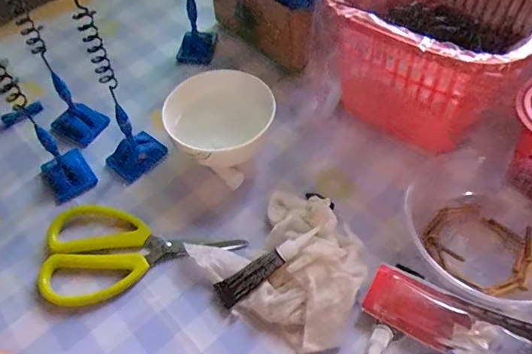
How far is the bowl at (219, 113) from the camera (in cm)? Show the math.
Edges: (161, 114), (275, 114)
Physical size ≈ 9.4 cm
Size in the image = 275 - 161 = 114 px
Focal length ≈ 440 px
Depth = focal length × physical size / size in the image = 440 × 9.4 / 114 = 36.3 cm
